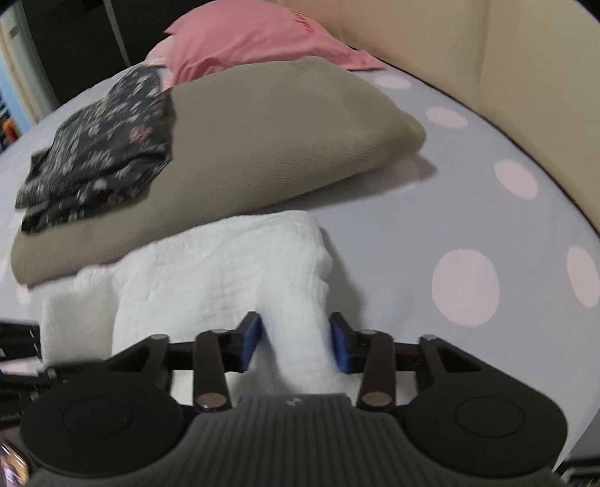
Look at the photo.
Question: The spotted sheet near (450, 210) closer than pixel (239, 246)?
[A] Yes [B] No
Answer: B

Question: Is the distance from the camera to the olive blanket near (262, 150) smaller than the distance from the camera to pixel (405, 366)?
[A] Yes [B] No
Answer: B

Question: Pixel (520, 354) is how far from the camera?
[A] 8.3cm [B] 61.1cm [C] 16.2cm [D] 31.5cm
Answer: C

